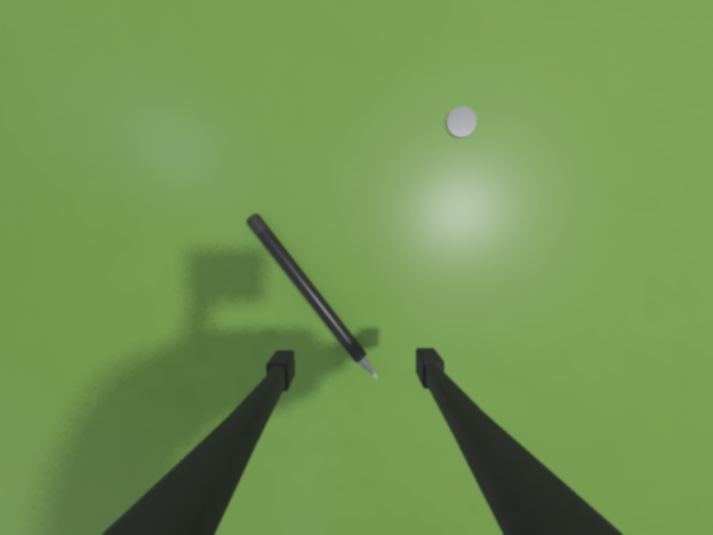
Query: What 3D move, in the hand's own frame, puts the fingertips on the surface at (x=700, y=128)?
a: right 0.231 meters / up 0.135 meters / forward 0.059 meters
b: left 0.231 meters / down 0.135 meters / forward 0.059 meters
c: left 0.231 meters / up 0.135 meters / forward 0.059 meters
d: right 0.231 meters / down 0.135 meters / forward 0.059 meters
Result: a
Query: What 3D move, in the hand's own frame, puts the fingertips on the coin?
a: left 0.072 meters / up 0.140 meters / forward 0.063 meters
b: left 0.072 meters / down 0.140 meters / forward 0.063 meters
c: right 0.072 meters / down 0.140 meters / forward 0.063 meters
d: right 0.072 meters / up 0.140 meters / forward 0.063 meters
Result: d
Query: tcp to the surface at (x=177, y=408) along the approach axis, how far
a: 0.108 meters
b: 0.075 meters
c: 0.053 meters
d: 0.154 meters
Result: b
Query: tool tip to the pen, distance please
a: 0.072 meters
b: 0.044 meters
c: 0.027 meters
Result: a
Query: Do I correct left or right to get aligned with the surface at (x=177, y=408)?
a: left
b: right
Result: a
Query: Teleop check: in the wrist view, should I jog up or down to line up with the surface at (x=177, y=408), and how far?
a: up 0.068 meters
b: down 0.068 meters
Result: b
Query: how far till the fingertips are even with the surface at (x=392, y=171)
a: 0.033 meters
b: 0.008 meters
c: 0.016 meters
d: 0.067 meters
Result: d
